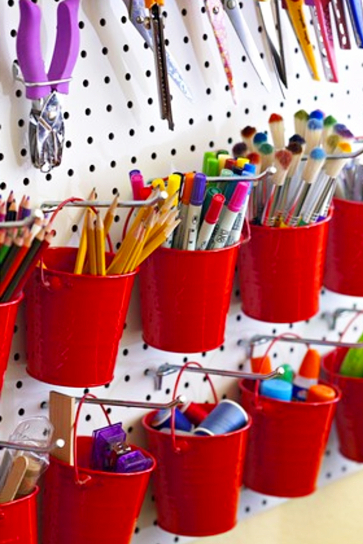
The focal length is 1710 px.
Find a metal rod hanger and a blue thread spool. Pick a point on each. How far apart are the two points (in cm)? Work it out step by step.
Metal rod hanger: pixel (215, 371), depth ≈ 161.6 cm
Blue thread spool: pixel (223, 419), depth ≈ 161.5 cm
Gap in the image plane ≈ 4.6 cm
Depth gap = 161.6 − 161.5 = 0.1 cm
Distance = √(gap in the image plane² + depth gap²) = √(4.6² + 0.1²) = 4.6 cm
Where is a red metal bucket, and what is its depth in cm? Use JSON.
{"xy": [74, 322], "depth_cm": 145.8}
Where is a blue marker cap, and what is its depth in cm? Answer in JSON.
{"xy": [276, 389], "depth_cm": 168.9}
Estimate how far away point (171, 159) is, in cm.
159.8
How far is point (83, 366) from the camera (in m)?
1.474
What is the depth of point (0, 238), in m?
1.327
